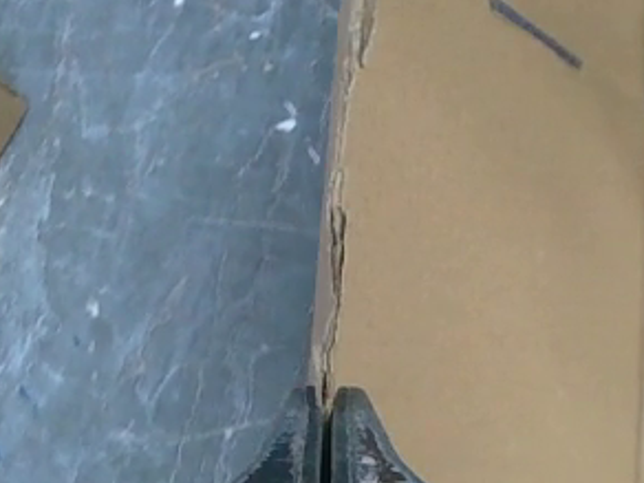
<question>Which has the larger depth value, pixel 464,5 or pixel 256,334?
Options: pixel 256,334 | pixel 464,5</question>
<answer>pixel 256,334</answer>
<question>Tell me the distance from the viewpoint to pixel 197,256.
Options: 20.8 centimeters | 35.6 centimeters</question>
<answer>35.6 centimeters</answer>
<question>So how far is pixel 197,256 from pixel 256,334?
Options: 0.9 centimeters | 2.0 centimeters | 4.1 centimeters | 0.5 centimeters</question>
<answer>4.1 centimeters</answer>
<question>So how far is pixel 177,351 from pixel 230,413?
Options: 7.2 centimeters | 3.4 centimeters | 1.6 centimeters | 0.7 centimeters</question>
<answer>3.4 centimeters</answer>
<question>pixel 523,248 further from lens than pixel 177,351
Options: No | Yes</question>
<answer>No</answer>
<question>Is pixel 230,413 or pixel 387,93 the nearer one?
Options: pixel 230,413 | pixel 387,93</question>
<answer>pixel 387,93</answer>
